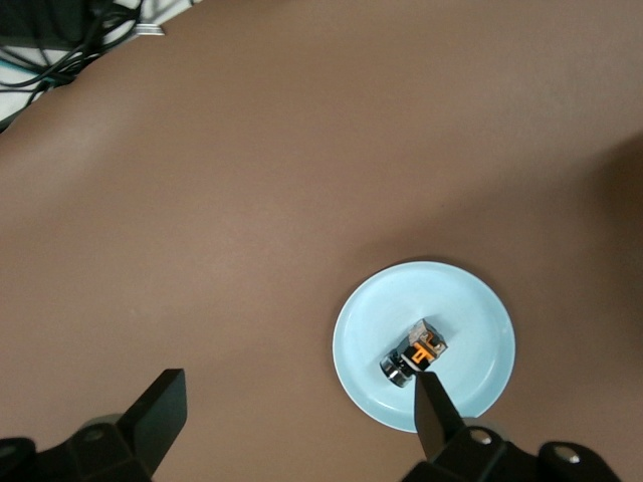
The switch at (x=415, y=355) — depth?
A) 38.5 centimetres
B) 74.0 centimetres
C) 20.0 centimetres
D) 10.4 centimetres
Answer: A) 38.5 centimetres
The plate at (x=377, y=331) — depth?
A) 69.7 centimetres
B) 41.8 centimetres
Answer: B) 41.8 centimetres
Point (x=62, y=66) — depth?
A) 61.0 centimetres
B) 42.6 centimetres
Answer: B) 42.6 centimetres
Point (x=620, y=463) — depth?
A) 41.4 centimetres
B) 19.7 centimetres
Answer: A) 41.4 centimetres
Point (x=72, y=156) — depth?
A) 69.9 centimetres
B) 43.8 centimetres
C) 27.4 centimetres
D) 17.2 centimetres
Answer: B) 43.8 centimetres
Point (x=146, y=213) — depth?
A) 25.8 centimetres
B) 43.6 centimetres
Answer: B) 43.6 centimetres
